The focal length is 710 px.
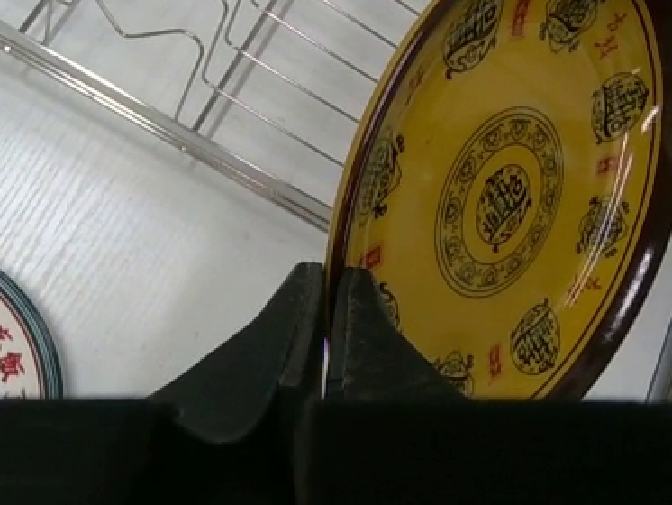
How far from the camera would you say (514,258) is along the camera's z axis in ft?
0.689

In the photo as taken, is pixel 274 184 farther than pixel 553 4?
Yes

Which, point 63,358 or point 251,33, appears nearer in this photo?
point 63,358

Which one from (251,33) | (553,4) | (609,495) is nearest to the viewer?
(609,495)

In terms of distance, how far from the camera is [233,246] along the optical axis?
1.399 feet

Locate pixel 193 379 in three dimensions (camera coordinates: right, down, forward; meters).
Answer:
(-0.017, 0.016, 0.089)

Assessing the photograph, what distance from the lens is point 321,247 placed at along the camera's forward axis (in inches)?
17.41

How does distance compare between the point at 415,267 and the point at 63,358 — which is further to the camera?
the point at 63,358

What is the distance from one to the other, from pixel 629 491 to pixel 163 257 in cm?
39.9

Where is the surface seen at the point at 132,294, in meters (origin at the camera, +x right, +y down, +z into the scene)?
(-0.115, 0.024, 0.408)

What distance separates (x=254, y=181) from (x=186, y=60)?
0.283ft

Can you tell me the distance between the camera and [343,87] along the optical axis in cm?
45.9

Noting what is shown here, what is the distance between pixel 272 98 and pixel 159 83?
7.0cm

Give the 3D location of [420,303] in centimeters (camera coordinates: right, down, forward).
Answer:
(2.2, 1.3, 18.5)

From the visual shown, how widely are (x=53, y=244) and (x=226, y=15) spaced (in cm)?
17.5

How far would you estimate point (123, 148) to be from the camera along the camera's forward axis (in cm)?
41.6

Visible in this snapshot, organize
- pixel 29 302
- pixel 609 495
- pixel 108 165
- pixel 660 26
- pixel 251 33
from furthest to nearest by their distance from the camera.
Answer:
1. pixel 251 33
2. pixel 108 165
3. pixel 29 302
4. pixel 660 26
5. pixel 609 495

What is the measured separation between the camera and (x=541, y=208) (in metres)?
0.212

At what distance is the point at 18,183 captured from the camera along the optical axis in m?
0.398

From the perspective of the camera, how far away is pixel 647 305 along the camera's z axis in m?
0.504

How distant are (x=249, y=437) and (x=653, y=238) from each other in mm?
204

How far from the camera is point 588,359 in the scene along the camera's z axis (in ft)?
0.758

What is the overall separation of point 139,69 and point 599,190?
299mm
